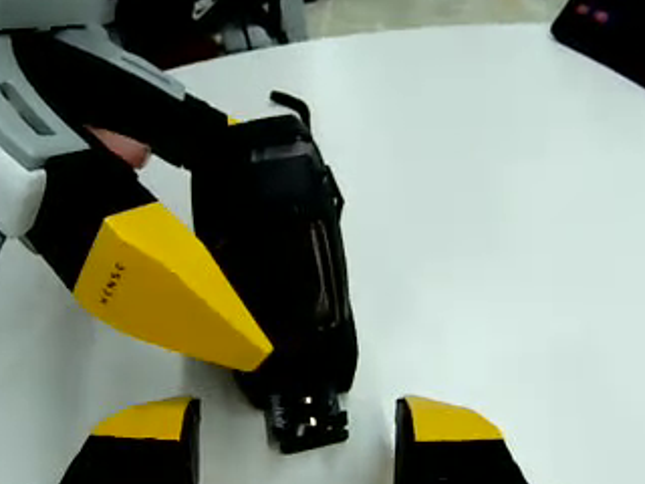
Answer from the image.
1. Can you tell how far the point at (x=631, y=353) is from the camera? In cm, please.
14.9
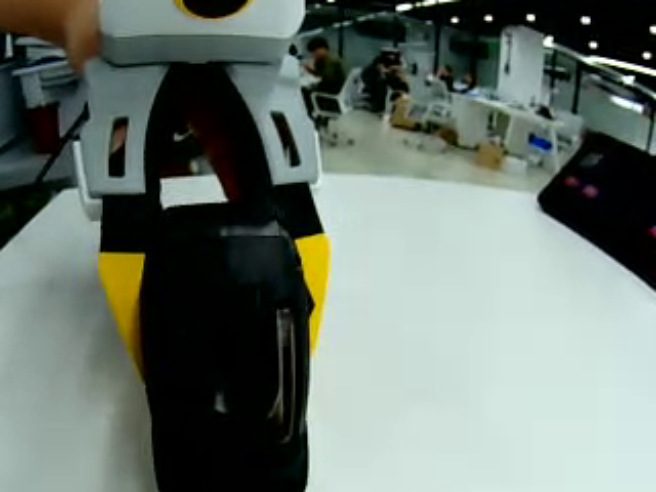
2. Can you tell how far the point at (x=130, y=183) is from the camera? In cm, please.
14.6
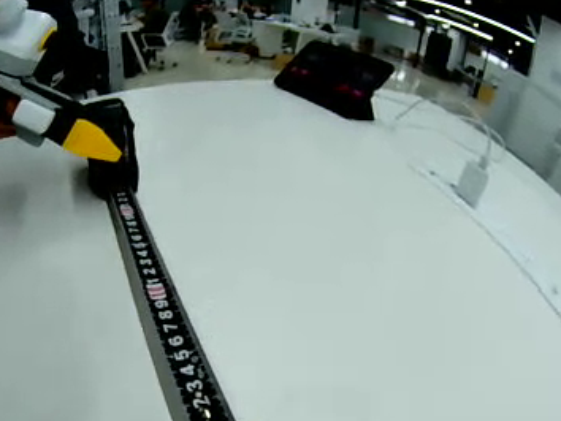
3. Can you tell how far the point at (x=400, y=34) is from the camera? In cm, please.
496.3
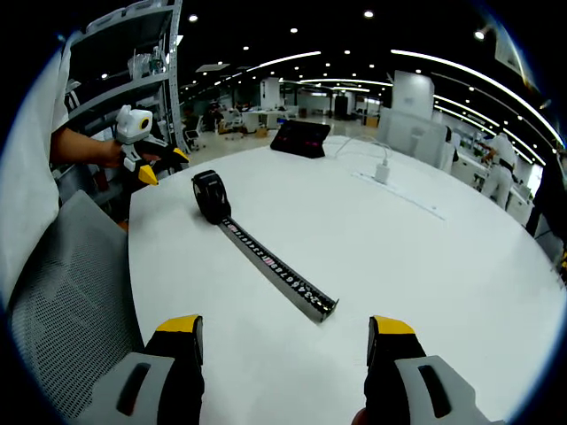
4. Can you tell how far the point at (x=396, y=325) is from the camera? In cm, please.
7.9
